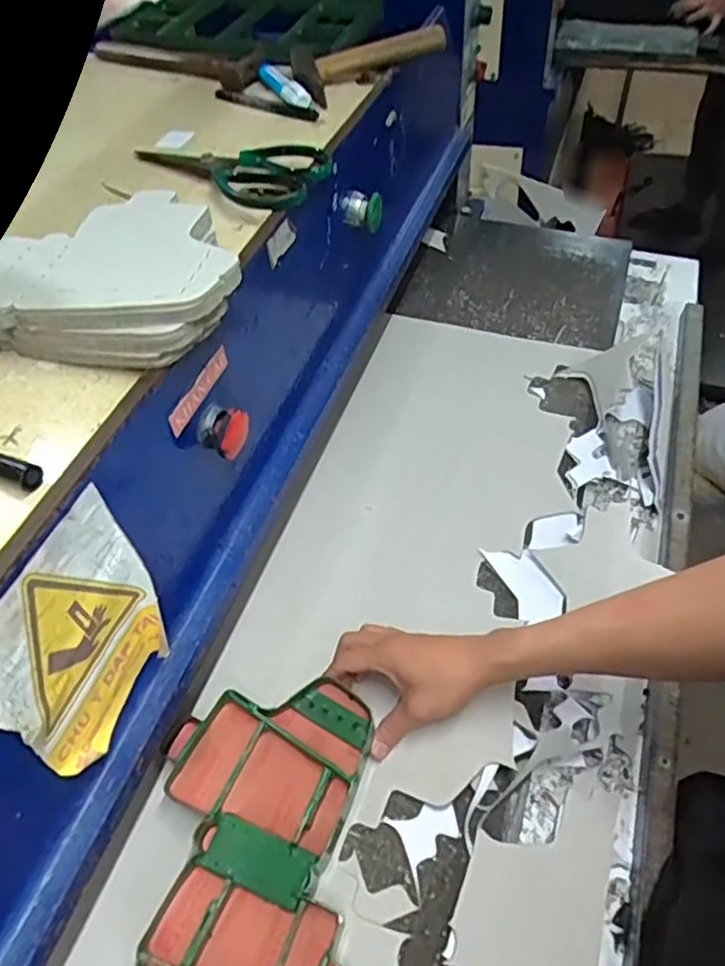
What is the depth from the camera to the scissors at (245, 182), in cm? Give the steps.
Edge pixels: (136, 158), (327, 153)
Physical span across the line of sight ~ 17.1 cm
Span in pixels = sqrt((327 - 136)**2 + (158 - 153)**2) = 191 px
Focal length ~ 650 px
Depth = focal length * physical span / span in pixels = 650 * 17.1 / 191 = 58.2 cm
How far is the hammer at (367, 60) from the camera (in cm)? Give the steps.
Edge pixels: (307, 80), (447, 36)
Physical span across the line of sight ~ 16.0 cm
Span in pixels = sqrt((447 - 307)**2 + (80 - 36)**2) = 147 px
Depth = focal length * physical span / span in pixels = 650 * 16.0 / 147 = 70.7 cm
